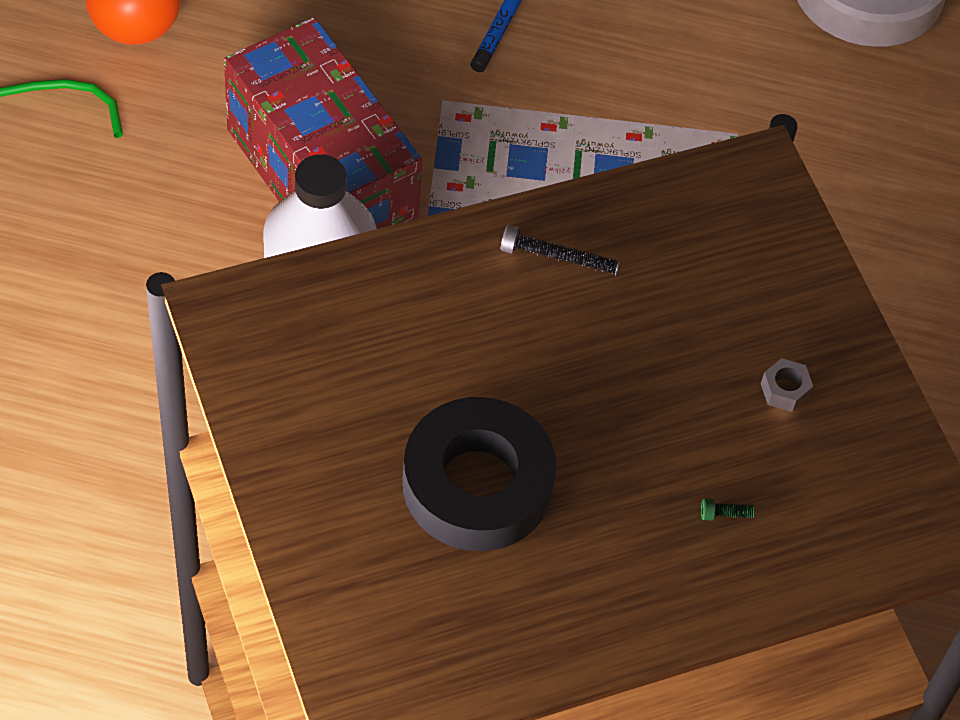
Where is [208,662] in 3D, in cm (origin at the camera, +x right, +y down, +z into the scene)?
(-16.2, 18.0, 139.6)

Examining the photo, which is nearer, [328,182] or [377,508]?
[377,508]

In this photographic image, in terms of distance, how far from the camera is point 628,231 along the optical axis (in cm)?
107.8

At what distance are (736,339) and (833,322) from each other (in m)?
0.046

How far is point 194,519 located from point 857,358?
1.243 feet

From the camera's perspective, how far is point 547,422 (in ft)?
3.355

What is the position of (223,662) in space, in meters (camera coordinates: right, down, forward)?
(-0.138, 0.163, 1.260)

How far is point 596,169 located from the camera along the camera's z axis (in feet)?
5.347

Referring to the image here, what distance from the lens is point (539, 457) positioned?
991 millimetres

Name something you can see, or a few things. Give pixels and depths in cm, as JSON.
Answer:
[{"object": "box", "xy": [319, 113], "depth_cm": 153.9}]

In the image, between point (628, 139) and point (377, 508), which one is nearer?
point (377, 508)

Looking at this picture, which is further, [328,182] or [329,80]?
[329,80]

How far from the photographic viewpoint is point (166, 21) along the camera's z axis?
64.32 inches

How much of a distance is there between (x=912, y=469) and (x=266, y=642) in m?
0.316

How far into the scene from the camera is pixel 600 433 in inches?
40.21

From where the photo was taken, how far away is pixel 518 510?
0.977m

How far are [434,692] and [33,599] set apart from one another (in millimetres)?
544

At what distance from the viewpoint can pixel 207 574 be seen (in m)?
1.287
